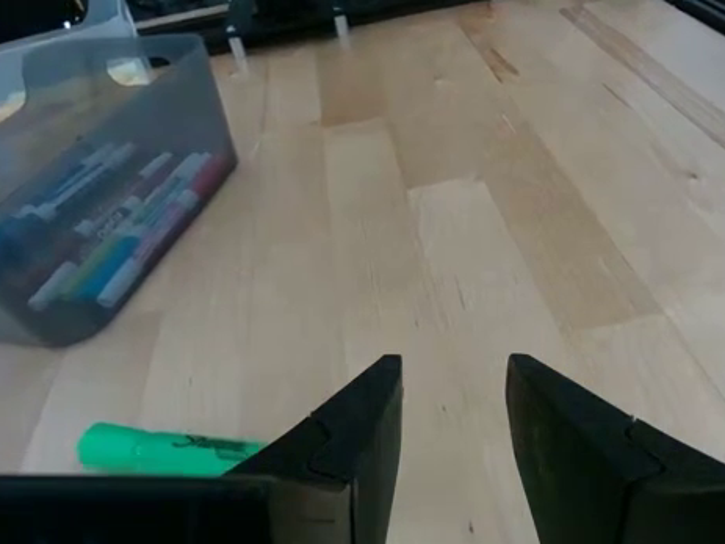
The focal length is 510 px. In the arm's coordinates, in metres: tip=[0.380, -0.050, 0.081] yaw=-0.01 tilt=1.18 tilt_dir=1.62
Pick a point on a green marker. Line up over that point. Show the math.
Green marker: at (166, 449)
Where the gripper would land: (479, 533)
Gap right in the picture ≈ -0.111 m
Gap up in the picture ≈ 0.029 m
Picture right, in the arm's axes = (cos(yaw), sin(yaw)) = (cos(-0.01), sin(-0.01)) = (1.000, -0.010)
Picture up, in the arm's axes = (-sin(yaw), cos(yaw)) = (0.010, 1.000)
Move = gap right × picture right + gap up × picture up = -0.111 × (1.000, -0.010) + 0.029 × (0.010, 1.000) = (-0.111, 0.030) m
Target = tip + move = (0.380, -0.050) + (-0.111, 0.030) = (0.269, -0.020) m
Distance to move = √((-0.111)² + 0.030²) = 0.115 m
Lined up to begin with (within 0.02 m)? 0.115 ≥ 0.02, so no
